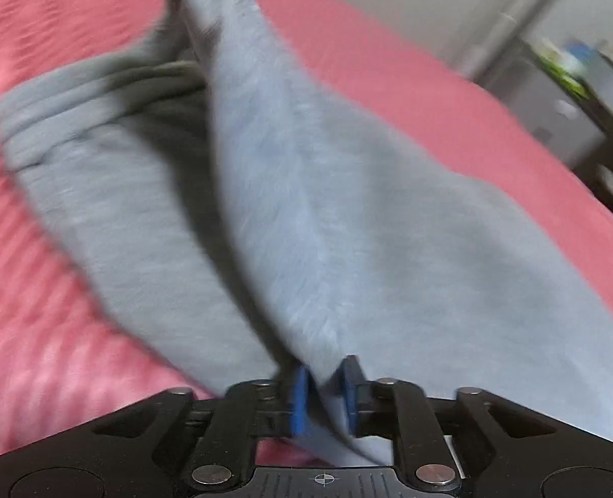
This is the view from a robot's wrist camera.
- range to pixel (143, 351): 148mm
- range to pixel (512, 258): 245mm
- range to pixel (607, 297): 399mm
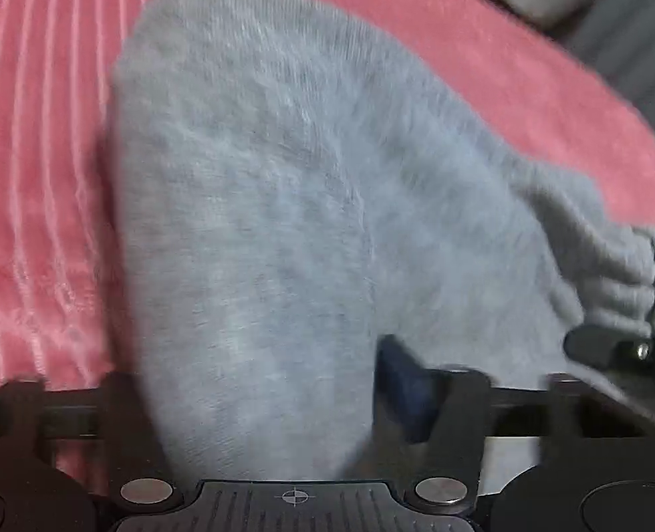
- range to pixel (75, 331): 137mm
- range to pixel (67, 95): 177mm
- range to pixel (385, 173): 196mm
